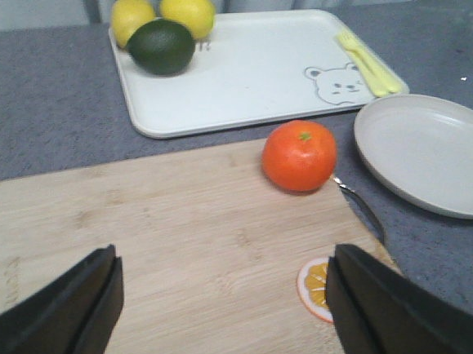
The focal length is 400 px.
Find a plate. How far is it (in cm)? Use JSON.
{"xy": [421, 143], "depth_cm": 49.8}
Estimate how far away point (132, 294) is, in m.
0.30
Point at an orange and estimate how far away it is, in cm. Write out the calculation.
Position in the image: (300, 151)
Edges: (263, 149), (335, 161)
Apparent size = √((335 - 263)² + (161 - 149)²) = 73 px
Physical size ≈ 6.8 cm
Distance from the camera = focal length × physical size / apparent size = 400 × 6.8 / 73 = 37.3 cm
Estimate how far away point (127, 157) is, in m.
0.43
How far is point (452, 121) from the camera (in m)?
0.51
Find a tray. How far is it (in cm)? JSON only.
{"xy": [267, 67], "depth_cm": 57.6}
